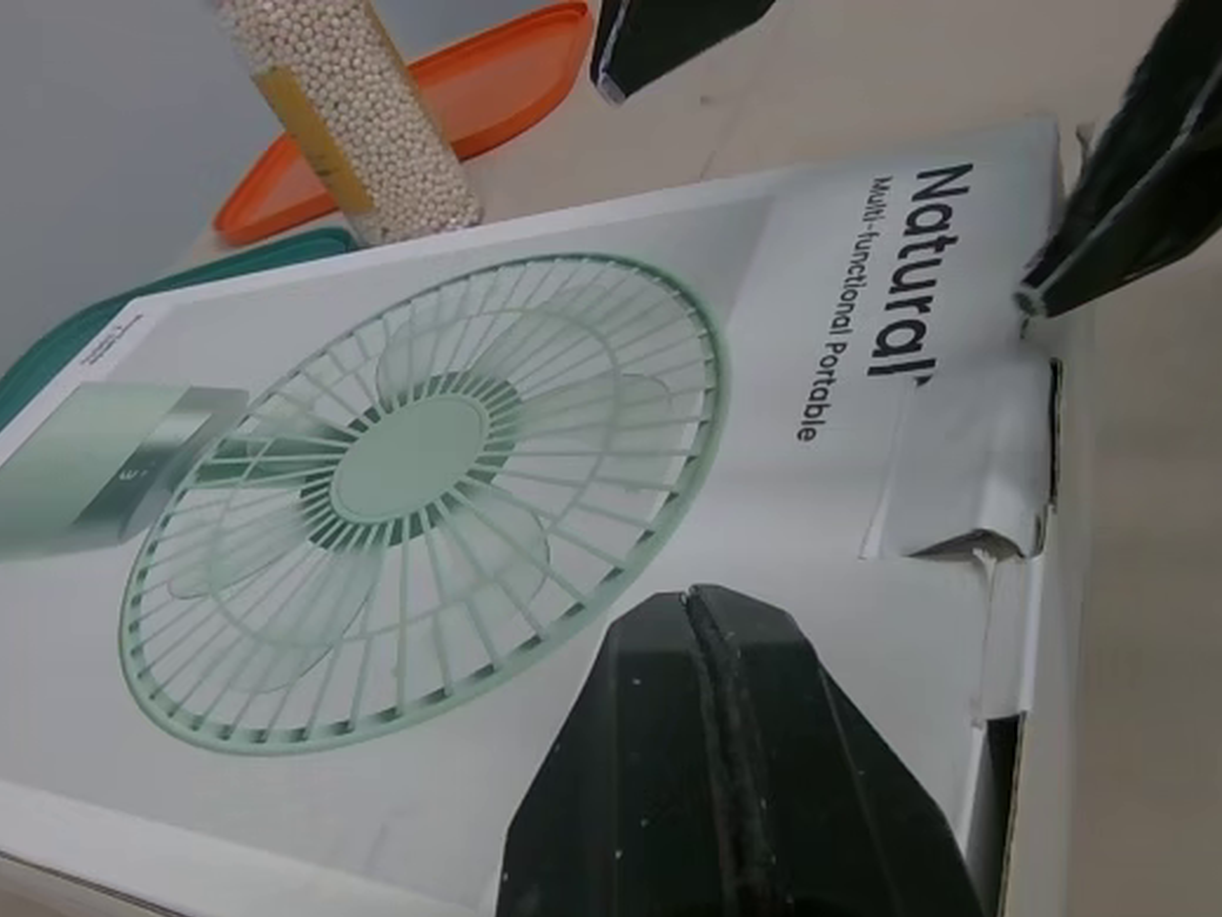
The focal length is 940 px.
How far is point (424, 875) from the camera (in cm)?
10.1
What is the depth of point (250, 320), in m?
0.223
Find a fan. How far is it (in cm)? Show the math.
Position in the image: (438, 499)
Edge pixels: (132, 693), (711, 324)
Size in pixels = sqrt((711 - 132)**2 + (693 - 324)**2) = 687 px
Physical size ~ 10.8 cm
Distance from the camera = focal length * physical size / size in pixels = 940 * 10.8 / 687 = 14.8 cm
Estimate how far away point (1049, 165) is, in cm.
14.6
